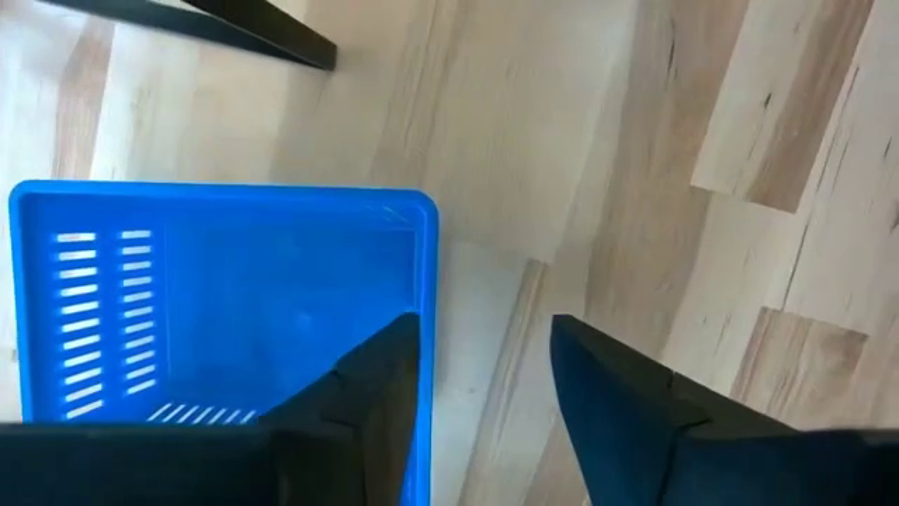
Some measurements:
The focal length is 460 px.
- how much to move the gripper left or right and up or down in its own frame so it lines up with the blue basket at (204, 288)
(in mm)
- Go 127 mm to the left and 31 mm down.
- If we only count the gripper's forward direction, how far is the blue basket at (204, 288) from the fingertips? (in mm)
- 97 mm in the pointing direction.
